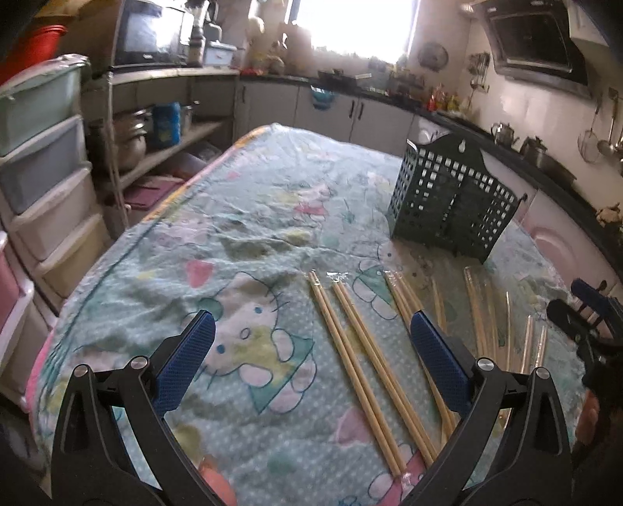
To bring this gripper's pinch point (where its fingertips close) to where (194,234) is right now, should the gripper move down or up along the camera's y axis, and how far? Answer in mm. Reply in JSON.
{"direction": "up", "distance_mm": 50}

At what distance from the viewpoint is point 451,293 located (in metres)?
0.242

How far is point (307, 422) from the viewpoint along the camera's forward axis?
12.6 cm

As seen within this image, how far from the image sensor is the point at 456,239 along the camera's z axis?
0.300 m

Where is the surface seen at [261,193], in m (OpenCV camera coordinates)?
(-0.072, -0.080, 0.339)

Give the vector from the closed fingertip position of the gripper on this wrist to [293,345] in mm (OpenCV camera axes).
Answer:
(-13, 39, 40)

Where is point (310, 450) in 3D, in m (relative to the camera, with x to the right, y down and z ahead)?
(0.000, 0.127, 0.111)

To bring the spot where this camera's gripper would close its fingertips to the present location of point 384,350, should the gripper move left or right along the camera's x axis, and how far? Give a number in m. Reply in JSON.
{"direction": "right", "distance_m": 0.061}

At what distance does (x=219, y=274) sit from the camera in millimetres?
211

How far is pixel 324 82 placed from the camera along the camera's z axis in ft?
4.477

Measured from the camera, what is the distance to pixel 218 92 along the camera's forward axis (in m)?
1.334

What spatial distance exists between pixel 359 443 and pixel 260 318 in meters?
0.123

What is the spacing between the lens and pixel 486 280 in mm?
274

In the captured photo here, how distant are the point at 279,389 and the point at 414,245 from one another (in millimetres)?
249

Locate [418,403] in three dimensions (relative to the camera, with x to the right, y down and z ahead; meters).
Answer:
(0.083, 0.119, 0.143)

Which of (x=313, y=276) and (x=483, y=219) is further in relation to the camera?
(x=483, y=219)

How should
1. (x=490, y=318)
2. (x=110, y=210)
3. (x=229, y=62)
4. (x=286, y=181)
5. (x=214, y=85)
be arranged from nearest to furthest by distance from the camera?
(x=490, y=318)
(x=286, y=181)
(x=110, y=210)
(x=229, y=62)
(x=214, y=85)

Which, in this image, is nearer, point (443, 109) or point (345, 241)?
point (345, 241)

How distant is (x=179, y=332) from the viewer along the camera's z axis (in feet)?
0.517

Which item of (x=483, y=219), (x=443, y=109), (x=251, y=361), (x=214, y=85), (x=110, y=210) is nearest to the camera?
(x=251, y=361)

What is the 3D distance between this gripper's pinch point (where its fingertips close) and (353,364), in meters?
0.071

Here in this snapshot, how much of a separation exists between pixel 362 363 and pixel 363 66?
88.83 inches

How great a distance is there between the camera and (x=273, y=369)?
153 mm

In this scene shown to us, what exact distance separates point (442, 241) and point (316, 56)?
6.898 feet

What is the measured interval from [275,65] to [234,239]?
1932mm

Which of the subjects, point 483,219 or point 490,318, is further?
point 483,219

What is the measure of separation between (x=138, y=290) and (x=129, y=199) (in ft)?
2.392
